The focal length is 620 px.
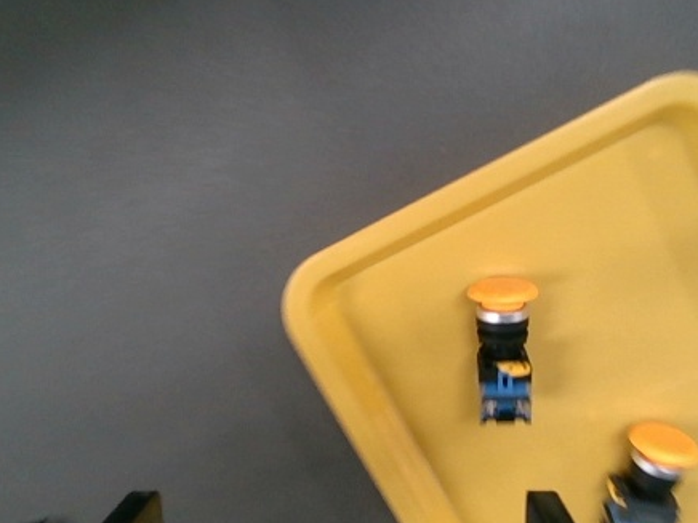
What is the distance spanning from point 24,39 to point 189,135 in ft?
0.369

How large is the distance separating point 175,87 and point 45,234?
130 millimetres

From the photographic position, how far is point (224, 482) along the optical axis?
422 millimetres

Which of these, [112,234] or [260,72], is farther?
[112,234]

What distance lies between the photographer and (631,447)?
36.6 cm

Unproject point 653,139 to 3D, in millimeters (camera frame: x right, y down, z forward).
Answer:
(165, -66, 331)

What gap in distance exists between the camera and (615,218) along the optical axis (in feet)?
1.125

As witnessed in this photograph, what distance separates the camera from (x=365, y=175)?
362 mm

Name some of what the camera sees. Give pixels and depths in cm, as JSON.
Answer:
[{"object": "tray", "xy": [385, 371], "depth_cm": 38.2}]

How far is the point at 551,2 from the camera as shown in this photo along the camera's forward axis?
0.328m

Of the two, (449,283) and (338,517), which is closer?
(449,283)

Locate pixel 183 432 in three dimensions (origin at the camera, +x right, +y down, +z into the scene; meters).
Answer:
(-0.112, 0.117, 0.419)

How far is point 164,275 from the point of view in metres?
0.396

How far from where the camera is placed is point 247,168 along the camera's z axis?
1.223ft

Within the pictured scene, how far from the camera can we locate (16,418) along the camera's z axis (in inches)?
17.22

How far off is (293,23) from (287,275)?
145 millimetres

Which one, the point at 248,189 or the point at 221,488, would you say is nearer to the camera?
the point at 248,189

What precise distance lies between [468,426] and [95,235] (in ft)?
0.867
